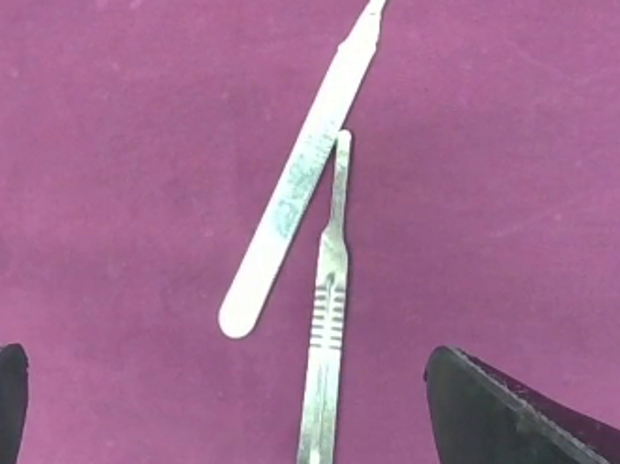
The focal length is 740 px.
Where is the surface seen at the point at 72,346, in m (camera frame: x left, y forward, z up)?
(0.077, 0.231, -0.037)

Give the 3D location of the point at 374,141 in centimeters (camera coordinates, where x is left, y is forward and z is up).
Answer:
(-1.7, 20.9, 2.5)

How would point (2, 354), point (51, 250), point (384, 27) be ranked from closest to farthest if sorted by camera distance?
1. point (2, 354)
2. point (384, 27)
3. point (51, 250)

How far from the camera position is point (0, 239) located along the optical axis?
22.6cm

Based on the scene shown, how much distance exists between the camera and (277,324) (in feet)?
0.730

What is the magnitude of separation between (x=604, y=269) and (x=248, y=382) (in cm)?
10.7

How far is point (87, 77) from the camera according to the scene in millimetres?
214

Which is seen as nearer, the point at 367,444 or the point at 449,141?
the point at 449,141

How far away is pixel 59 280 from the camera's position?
0.227 metres

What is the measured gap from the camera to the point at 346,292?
0.716 feet

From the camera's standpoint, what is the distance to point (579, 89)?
0.201m

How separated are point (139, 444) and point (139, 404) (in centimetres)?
1.4

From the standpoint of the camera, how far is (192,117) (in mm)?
213

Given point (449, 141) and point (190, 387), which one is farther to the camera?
point (190, 387)

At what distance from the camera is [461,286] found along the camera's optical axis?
0.214 meters

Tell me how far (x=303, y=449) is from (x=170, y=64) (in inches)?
4.86

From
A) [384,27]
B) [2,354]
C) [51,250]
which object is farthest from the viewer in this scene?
[51,250]

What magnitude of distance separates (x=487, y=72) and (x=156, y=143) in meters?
0.093

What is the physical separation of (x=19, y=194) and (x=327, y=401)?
0.115m

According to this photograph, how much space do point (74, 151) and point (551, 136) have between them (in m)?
0.135

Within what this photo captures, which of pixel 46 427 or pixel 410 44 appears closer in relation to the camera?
pixel 410 44

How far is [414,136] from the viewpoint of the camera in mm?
207

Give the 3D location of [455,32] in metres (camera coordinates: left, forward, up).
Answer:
(-0.037, 0.201, 0.052)
